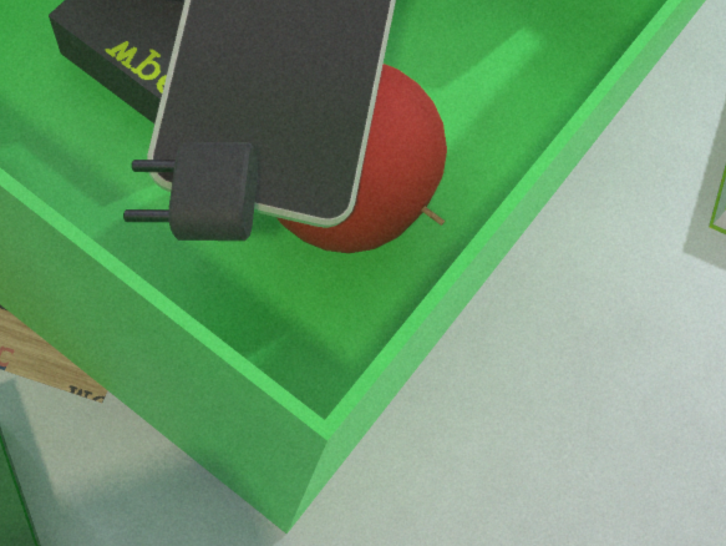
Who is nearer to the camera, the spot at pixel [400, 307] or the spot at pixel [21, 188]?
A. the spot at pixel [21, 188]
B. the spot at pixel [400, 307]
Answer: A. the spot at pixel [21, 188]
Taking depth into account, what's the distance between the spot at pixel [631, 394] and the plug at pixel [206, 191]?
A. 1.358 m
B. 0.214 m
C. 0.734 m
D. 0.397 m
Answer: B. 0.214 m
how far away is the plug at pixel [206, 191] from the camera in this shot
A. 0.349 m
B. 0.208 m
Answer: A. 0.349 m
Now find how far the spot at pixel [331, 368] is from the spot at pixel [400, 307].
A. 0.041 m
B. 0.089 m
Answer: A. 0.041 m
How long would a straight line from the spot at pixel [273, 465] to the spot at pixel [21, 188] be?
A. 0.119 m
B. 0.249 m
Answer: A. 0.119 m
